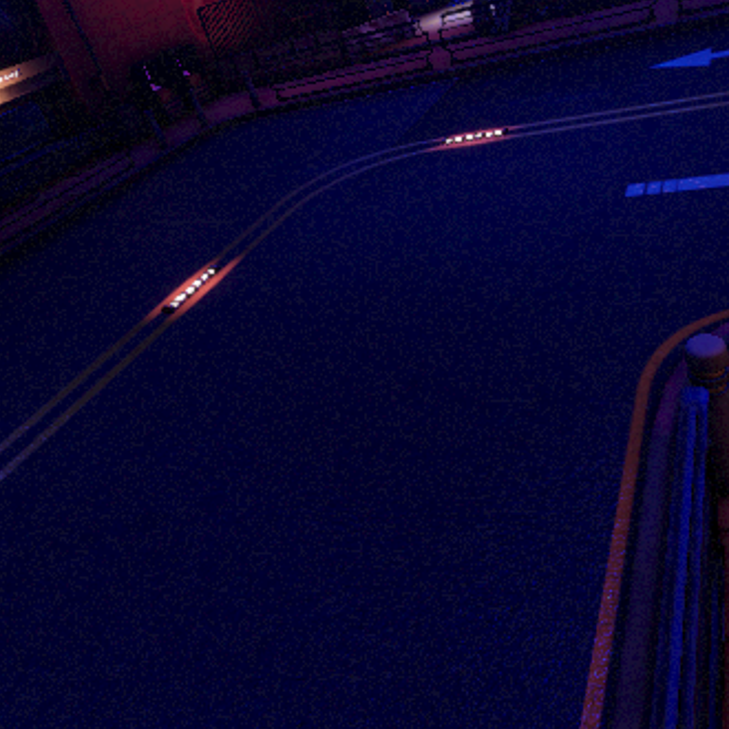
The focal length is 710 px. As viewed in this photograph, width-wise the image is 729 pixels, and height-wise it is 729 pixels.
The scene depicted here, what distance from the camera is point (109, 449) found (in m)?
7.48

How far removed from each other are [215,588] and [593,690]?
2.74 m

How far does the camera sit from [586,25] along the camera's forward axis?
53.2 feet

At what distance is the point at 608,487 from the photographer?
500 centimetres

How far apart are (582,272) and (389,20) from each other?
17857 millimetres

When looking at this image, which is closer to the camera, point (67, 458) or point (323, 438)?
point (323, 438)

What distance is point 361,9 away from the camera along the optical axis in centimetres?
2915

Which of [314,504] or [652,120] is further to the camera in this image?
[652,120]

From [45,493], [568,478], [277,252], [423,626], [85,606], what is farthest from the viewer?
[277,252]

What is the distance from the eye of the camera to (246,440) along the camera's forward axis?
6.84 meters

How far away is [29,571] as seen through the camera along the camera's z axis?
6.30 m

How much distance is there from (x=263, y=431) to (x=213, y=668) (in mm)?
2378

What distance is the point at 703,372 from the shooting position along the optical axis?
12.8 ft

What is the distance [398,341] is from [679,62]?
29.6ft

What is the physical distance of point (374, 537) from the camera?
5.34m

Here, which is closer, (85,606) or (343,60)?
(85,606)

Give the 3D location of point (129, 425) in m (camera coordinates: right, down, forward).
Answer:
(-2.48, 0.59, 7.75)

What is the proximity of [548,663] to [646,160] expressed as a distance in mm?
7300

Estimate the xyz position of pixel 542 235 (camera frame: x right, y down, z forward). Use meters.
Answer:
(2.17, -1.60, 8.36)

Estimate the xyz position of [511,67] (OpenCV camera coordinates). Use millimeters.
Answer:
(3478, -7033, 15749)

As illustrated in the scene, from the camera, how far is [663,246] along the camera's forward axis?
7.30 m

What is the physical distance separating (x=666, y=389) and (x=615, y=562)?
1470 mm

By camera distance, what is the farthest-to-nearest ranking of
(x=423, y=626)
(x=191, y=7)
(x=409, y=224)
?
(x=191, y=7), (x=409, y=224), (x=423, y=626)
